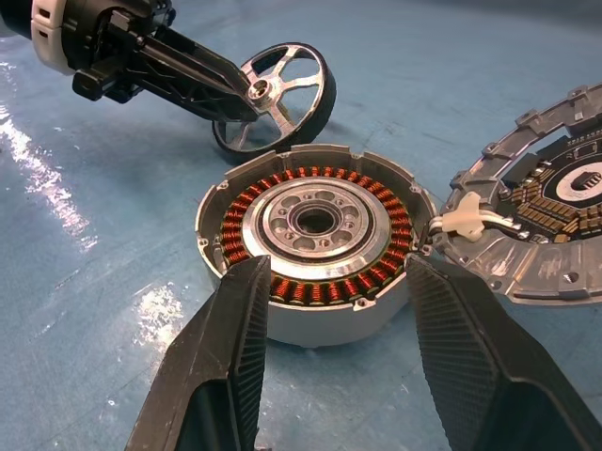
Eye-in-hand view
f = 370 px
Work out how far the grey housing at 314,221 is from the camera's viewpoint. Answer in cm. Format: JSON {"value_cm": 16.4}
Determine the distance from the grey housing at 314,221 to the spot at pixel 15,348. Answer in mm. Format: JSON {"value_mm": 137}
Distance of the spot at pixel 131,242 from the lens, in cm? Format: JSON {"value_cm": 19.5}
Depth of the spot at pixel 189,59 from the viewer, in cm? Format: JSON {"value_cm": 21.0}
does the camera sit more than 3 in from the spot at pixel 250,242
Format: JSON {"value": true}
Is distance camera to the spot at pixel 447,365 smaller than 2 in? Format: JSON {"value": false}
